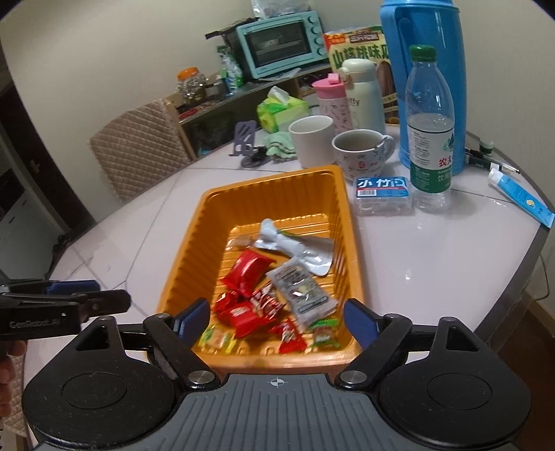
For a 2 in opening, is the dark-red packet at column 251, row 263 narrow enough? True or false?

true

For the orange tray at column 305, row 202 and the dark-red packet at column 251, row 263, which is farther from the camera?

The orange tray, I'd say.

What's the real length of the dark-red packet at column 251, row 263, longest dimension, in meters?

It's 0.055 m long.

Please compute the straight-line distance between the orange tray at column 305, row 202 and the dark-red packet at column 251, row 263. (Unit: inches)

That's roughly 5.2 in.

